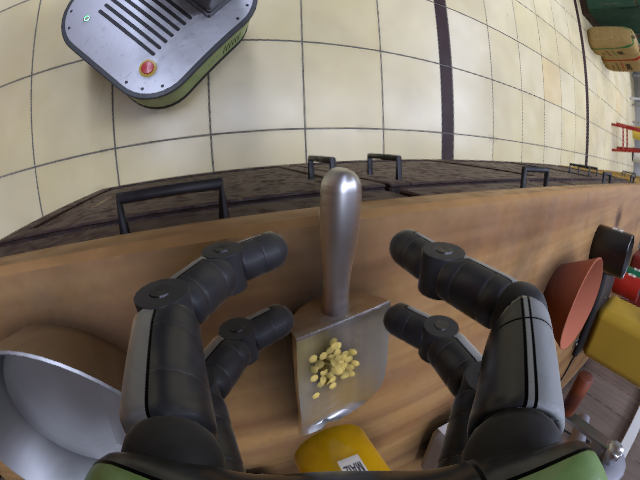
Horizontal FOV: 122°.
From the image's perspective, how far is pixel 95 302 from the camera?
0.14 m

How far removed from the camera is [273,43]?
2.886ft

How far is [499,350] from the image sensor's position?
5.4cm

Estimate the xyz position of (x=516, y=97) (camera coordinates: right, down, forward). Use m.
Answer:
(1.170, -0.848, 1.386)

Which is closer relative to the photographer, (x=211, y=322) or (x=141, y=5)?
(x=211, y=322)

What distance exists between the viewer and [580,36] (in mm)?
1585

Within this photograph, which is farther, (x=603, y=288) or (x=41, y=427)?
(x=603, y=288)

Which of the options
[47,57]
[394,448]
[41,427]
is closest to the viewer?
[41,427]

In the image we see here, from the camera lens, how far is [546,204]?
294mm

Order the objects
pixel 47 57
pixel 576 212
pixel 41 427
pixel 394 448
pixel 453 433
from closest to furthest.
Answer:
pixel 453 433, pixel 41 427, pixel 394 448, pixel 576 212, pixel 47 57

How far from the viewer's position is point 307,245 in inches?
7.43

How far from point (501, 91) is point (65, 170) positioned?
2043 millimetres

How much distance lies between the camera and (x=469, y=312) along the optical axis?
84 mm

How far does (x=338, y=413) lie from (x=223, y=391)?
0.615 ft

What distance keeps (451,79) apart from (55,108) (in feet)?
5.31

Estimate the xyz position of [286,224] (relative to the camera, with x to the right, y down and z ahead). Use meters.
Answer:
(-0.020, -0.009, 0.182)

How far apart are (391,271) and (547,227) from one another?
0.838 feet

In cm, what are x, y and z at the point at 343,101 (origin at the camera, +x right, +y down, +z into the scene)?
(8.7, -51.5, 103.6)

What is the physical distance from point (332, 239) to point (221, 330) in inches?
2.84

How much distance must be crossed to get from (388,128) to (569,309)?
1005mm

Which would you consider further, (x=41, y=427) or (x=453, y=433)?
(x=41, y=427)

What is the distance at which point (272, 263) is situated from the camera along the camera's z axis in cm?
11.9

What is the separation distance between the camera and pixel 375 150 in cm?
114.3
